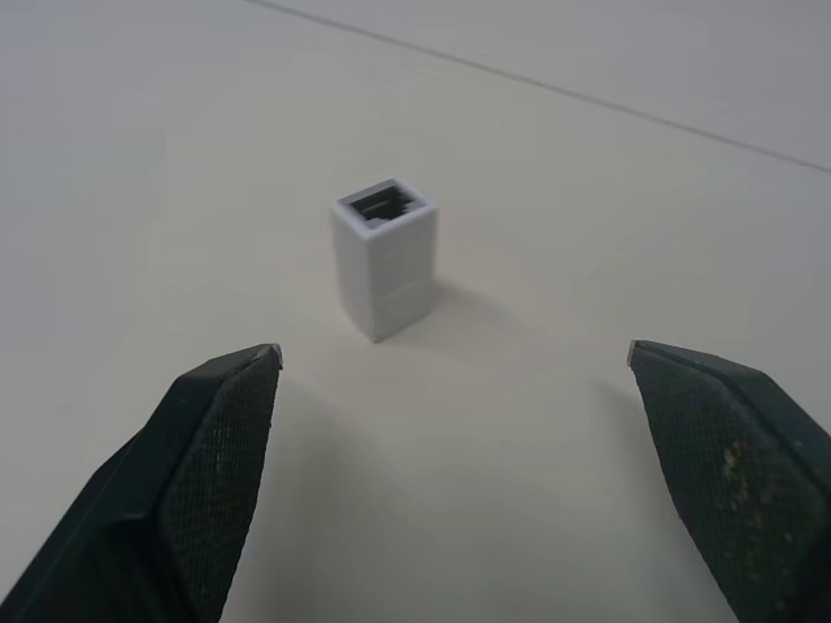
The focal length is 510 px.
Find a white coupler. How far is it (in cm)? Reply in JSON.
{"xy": [384, 260], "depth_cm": 11.3}
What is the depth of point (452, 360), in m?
0.130
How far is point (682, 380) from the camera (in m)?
0.081
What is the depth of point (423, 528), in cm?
9.6
